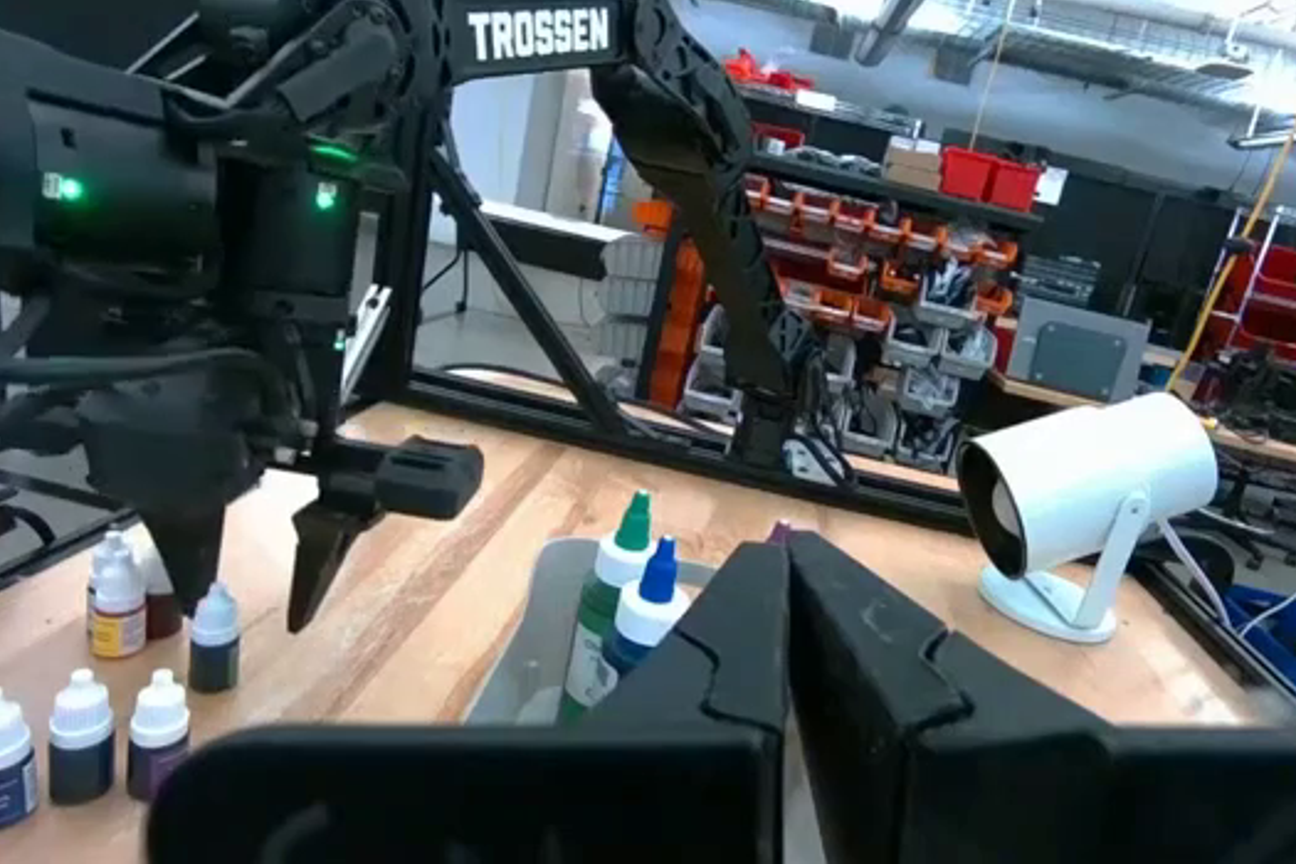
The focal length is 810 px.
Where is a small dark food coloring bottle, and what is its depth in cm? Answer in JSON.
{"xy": [85, 714], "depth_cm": 27.4}
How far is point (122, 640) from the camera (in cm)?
35.3
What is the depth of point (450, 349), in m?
3.47
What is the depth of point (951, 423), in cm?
224.5
